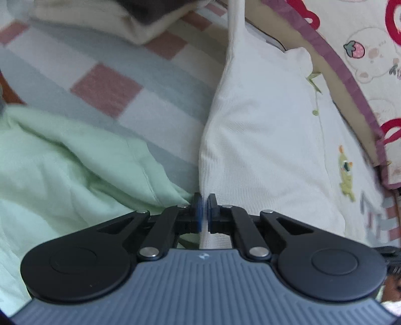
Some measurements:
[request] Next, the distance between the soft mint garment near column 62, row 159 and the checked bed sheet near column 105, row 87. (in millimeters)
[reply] around 93 millimeters
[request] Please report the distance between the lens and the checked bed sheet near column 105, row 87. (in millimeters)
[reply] around 161 millimeters
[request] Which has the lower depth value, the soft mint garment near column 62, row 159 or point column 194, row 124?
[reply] the soft mint garment near column 62, row 159
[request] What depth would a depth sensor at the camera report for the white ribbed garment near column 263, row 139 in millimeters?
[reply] around 212 millimeters
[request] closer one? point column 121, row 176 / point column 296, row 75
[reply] point column 121, row 176
